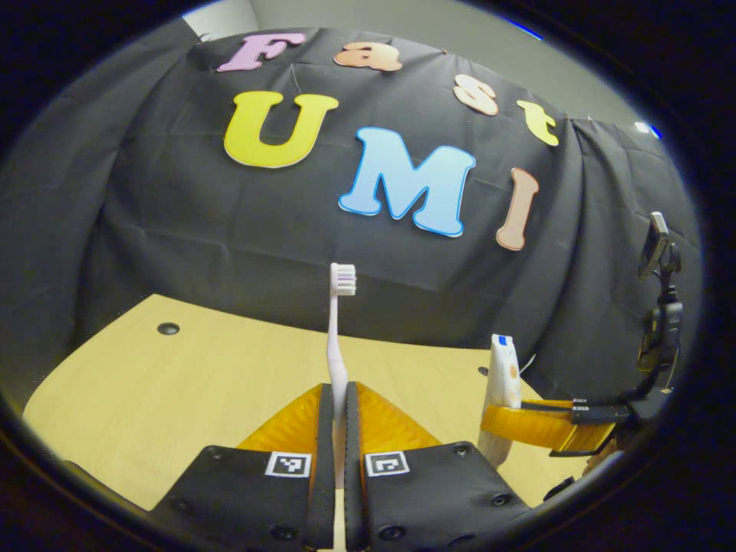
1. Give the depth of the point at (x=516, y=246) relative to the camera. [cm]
Along the camera's viewing axis, the point at (x=516, y=246) is 78.7 cm out.
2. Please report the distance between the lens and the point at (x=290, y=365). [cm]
The point at (x=290, y=365) appears at a camera distance of 49.8 cm.
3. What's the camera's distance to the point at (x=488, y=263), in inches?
The point at (x=488, y=263) lies at roughly 32.5 in from the camera.
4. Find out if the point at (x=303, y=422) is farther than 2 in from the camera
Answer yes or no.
Yes
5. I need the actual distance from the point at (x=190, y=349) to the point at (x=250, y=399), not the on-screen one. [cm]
As the crow flies, the point at (x=190, y=349) to the point at (x=250, y=399) is 20.8 cm.
